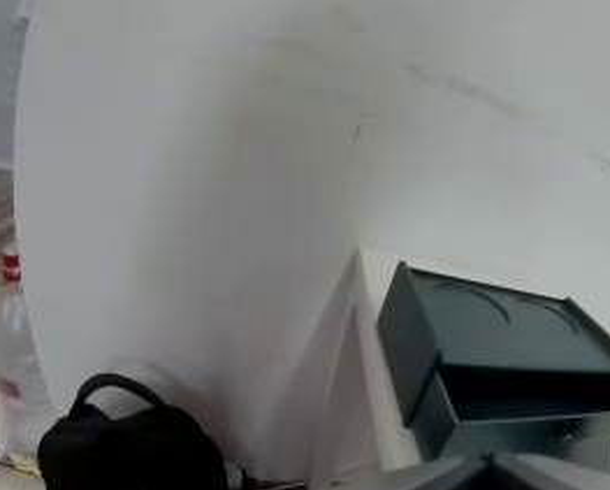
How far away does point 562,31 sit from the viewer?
15.96 inches

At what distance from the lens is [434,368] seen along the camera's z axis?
215 mm

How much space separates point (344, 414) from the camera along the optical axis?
0.656m

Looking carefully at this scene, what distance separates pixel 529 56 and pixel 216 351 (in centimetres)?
71.4

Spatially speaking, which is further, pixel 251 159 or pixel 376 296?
pixel 251 159

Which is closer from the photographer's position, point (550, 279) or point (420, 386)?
point (420, 386)

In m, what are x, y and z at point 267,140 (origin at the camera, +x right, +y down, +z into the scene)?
(-0.055, -0.144, 0.520)

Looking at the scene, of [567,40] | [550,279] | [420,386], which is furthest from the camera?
[550,279]

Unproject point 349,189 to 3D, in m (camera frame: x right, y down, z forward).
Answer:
(0.062, -0.083, 0.534)

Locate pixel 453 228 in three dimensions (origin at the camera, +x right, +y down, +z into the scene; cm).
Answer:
(23.5, -3.1, 54.2)

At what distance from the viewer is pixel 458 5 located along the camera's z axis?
423mm

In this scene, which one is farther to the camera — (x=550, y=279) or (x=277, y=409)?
(x=277, y=409)

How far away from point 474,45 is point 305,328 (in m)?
0.528

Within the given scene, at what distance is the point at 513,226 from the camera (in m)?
0.528

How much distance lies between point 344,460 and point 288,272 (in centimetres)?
46.2

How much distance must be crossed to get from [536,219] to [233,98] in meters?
0.515

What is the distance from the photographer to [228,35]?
18.65 inches

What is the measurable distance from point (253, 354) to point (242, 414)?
6.38 inches

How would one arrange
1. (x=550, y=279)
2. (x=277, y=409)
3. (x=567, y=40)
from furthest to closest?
(x=277, y=409)
(x=550, y=279)
(x=567, y=40)

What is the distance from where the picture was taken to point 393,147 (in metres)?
0.506

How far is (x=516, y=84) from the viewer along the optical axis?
0.448m

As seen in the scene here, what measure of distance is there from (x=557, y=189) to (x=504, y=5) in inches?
12.42

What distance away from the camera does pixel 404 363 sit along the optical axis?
259mm
